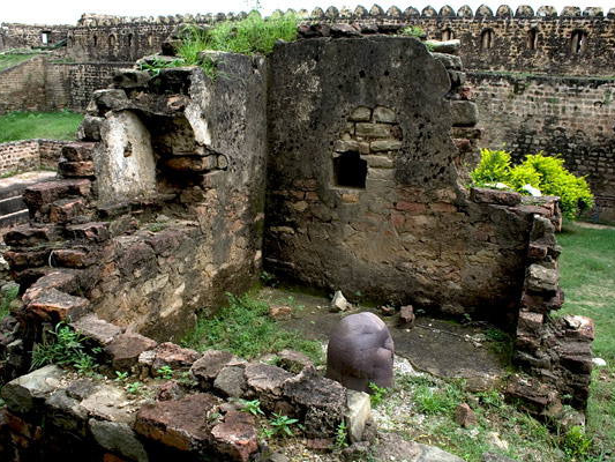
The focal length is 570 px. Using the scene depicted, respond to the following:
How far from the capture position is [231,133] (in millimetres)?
5450

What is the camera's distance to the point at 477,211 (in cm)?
555

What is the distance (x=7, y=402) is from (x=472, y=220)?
424 centimetres

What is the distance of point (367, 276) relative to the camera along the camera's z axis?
614 centimetres

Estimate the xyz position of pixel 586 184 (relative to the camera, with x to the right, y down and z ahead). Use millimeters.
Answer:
(7319, -1226, 15012)

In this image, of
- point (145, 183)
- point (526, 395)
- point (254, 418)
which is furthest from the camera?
point (145, 183)

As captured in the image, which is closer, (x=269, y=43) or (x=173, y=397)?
(x=173, y=397)

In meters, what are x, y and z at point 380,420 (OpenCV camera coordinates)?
(0.51, 1.33, 3.98)

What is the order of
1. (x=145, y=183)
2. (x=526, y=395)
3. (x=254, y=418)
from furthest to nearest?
(x=145, y=183)
(x=526, y=395)
(x=254, y=418)

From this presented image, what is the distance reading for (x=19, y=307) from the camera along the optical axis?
3.57m

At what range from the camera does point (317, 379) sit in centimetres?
290

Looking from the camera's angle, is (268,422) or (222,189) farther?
(222,189)

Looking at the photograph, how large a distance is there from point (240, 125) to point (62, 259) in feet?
7.87

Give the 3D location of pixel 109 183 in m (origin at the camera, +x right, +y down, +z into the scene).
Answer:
(-1.61, -0.39, 4.58)

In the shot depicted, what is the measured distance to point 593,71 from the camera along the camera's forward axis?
17322 millimetres

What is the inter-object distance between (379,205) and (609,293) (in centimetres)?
553

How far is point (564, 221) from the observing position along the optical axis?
48.0 feet

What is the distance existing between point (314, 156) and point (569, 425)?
3.45 m

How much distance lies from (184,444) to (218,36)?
4.34 meters

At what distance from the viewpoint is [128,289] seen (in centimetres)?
432

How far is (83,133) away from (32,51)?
84.3ft

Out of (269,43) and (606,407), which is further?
(269,43)

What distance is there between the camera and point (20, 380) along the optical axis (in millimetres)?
3000
